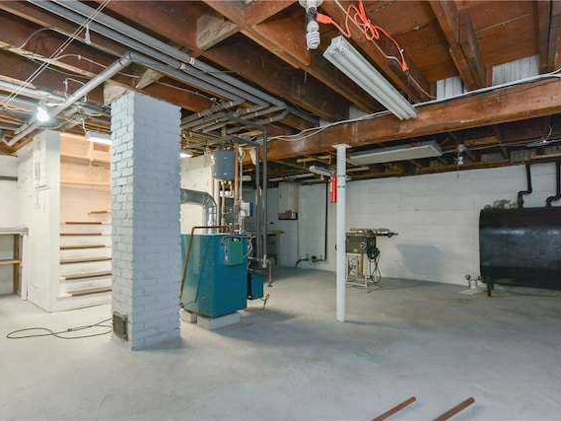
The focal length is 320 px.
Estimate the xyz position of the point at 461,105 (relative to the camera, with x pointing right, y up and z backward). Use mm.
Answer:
(1708, 993, -2995)

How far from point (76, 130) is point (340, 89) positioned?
149 inches

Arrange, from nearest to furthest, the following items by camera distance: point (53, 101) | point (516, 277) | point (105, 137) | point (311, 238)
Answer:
point (53, 101) → point (105, 137) → point (516, 277) → point (311, 238)

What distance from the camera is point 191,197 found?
12.6 feet

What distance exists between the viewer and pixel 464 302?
4.71 metres

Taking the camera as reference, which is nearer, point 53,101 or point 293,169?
point 53,101

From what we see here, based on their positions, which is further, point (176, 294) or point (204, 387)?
point (176, 294)

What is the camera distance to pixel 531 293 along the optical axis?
5248mm

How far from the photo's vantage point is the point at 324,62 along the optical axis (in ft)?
8.64

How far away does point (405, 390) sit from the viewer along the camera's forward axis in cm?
221

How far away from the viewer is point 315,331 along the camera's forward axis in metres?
3.41

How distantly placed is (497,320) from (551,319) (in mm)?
691

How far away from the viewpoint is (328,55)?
6.31 ft

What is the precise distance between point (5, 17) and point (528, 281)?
21.5 ft

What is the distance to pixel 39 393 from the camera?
218 cm

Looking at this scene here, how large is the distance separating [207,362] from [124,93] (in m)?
2.61

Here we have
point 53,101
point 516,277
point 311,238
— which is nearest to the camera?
point 53,101

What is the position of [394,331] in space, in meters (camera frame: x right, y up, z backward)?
(1.22, -1.29, -3.40)

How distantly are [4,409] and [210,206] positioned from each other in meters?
2.61

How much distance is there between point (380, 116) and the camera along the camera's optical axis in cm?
350

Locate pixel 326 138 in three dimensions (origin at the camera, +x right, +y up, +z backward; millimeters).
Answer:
(581, 900, -4012)

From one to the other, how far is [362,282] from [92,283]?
461 cm

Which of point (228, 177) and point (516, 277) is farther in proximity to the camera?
point (516, 277)
